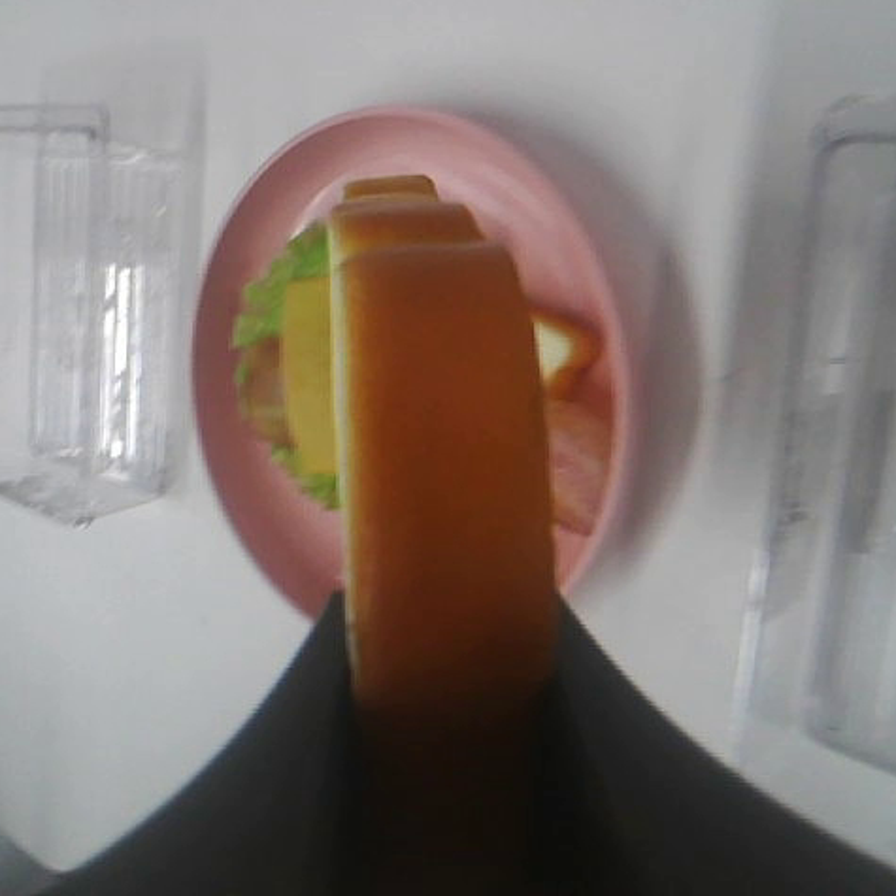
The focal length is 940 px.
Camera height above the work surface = 30.2 cm
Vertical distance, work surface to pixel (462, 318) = 23.1 cm
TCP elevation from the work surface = 20.7 cm
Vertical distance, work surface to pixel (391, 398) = 23.7 cm
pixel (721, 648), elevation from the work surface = 0.0 cm
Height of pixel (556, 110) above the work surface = 0.0 cm
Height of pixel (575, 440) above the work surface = 2.8 cm
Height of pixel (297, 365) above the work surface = 3.5 cm
